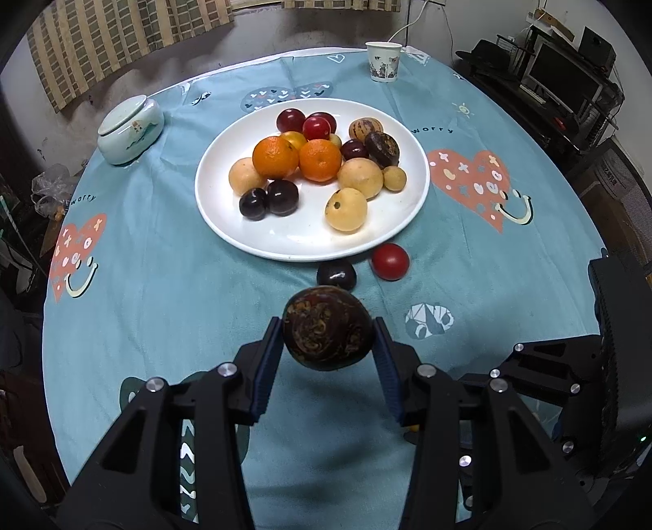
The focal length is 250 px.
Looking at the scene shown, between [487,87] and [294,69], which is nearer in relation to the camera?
[294,69]

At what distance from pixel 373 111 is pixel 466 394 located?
327 mm

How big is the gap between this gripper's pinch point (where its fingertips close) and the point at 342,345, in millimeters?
29

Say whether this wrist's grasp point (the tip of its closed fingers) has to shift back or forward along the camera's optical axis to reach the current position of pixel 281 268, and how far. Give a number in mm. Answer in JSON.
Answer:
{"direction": "forward", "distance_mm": 90}

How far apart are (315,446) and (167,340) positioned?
15.8 cm

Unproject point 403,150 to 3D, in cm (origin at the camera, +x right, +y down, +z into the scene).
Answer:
(9.2, -12.9, 26.8)

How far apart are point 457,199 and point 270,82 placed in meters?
0.40

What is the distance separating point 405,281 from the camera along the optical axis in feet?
0.71

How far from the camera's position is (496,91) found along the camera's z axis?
736 millimetres

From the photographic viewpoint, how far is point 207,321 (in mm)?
199

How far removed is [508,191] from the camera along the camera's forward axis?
27.1 centimetres

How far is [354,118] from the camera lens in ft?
0.98

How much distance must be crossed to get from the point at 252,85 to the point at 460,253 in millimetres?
466

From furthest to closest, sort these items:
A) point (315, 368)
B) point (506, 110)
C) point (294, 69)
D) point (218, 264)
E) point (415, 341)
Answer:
point (506, 110) → point (294, 69) → point (218, 264) → point (415, 341) → point (315, 368)

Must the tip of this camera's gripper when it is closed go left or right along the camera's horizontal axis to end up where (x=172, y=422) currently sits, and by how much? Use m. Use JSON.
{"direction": "left", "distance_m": 0.050}

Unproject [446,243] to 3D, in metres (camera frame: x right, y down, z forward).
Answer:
(0.123, -0.016, 0.235)

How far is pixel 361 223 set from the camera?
21.7cm

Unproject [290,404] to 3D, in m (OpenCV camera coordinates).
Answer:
(-0.027, 0.113, 0.169)

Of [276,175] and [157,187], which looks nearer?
[276,175]

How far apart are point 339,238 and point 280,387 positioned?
0.14m

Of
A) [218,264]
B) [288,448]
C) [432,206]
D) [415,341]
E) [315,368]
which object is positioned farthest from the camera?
[432,206]

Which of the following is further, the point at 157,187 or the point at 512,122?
the point at 512,122

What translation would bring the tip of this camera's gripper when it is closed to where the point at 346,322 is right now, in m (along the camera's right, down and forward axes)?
(0.009, -0.008, -0.026)

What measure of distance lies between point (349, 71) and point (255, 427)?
580mm

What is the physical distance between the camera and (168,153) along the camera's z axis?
0.30 m

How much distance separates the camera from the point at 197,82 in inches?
16.47

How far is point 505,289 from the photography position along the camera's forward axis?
0.21 m
